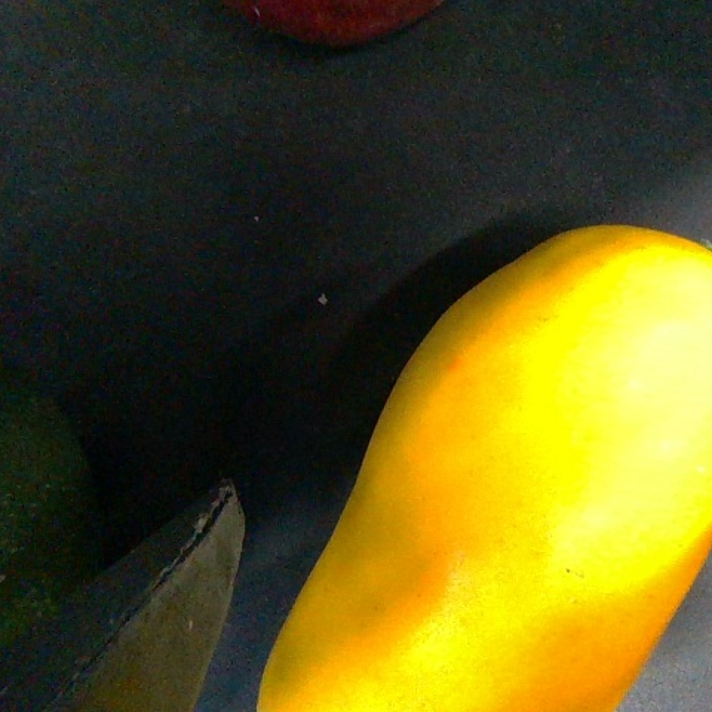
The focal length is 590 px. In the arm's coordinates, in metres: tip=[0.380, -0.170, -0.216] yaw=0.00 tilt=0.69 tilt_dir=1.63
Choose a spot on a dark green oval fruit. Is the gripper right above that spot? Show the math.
Dark green oval fruit: pixel (6, 506)
Spot straight below the gripper: (468, 495)
Offset right in the picture ≈ -0.077 m
Offset up in the picture ≈ -0.004 m
Picture right, in the arm's axes = (cos(yaw), sin(yaw)) = (cos(0.00), sin(0.00)) = (1.000, 0.000)
Picture up, in the arm's axes = (-sin(yaw), cos(yaw)) = (0.000, 1.000)
Move = offset right × picture right + offset up × picture up = -0.077 × (1.000, 0.000) + (-0.004) × (0.000, 1.000) = (-0.077, -0.004) m
Goal = tip + move = (0.380, -0.170) + (-0.077, -0.004) = (0.303, -0.174) m
Distance to move = √((-0.077)² + (-0.004)²) = 0.077 m
Lined up (within 0.02 m)? 0.077 ≥ 0.02, so no
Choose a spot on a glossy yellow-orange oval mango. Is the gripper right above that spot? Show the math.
Glossy yellow-orange oval mango: pixel (540, 475)
Spot straight below the gripper: (468, 495)
Offset right in the picture ≈ 0.009 m
Offset up in the picture ≈ 0.004 m
Picture right, in the arm's axes = (cos(yaw), sin(yaw)) = (cos(0.00), sin(0.00)) = (1.000, 0.000)
Picture up, in the arm's axes = (-sin(yaw), cos(yaw)) = (0.000, 1.000)
Move = offset right × picture right + offset up × picture up = 0.009 × (1.000, 0.000) + 0.004 × (0.000, 1.000) = (0.009, 0.004) m
Goal = tip + move = (0.380, -0.170) + (0.009, 0.004) = (0.389, -0.166) m
Distance to move = √(0.009² + 0.004²) = 0.010 m
Lined up (within 0.02 m)? 0.010 < 0.02, so yes
